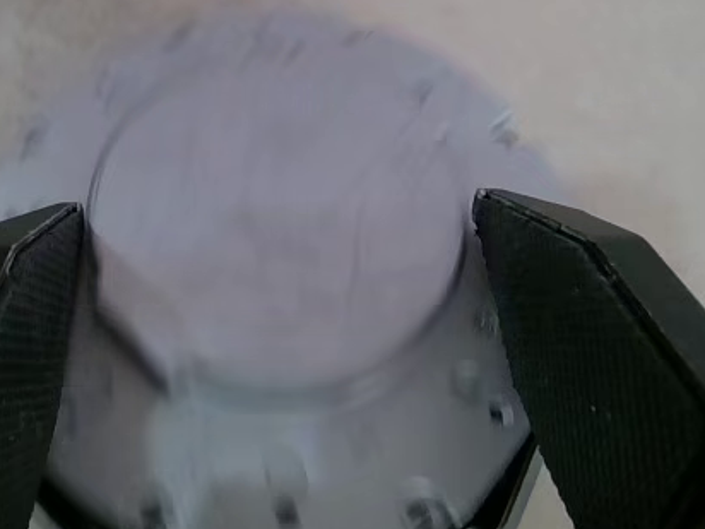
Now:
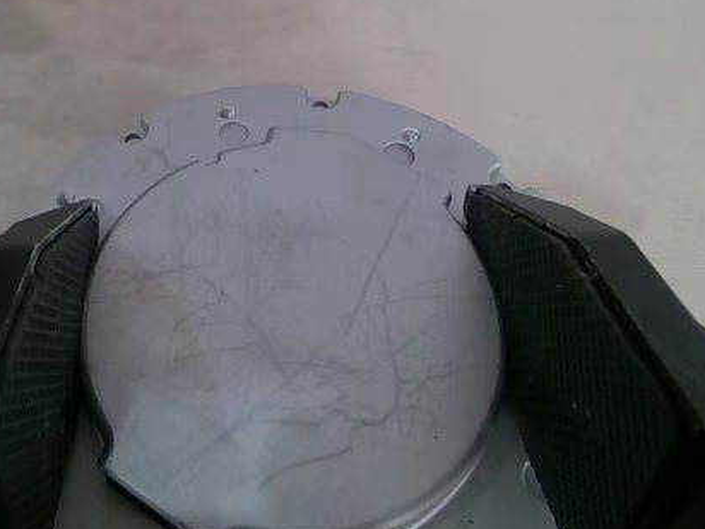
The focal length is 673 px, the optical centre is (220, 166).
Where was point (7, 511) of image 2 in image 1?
on the gripper
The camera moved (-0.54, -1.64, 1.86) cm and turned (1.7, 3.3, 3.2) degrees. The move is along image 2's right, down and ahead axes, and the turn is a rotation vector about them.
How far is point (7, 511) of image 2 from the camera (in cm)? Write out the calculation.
Same point in image 1: it moves with the camera, so can't triangulate
Depth by eye ≈ 6.1 cm
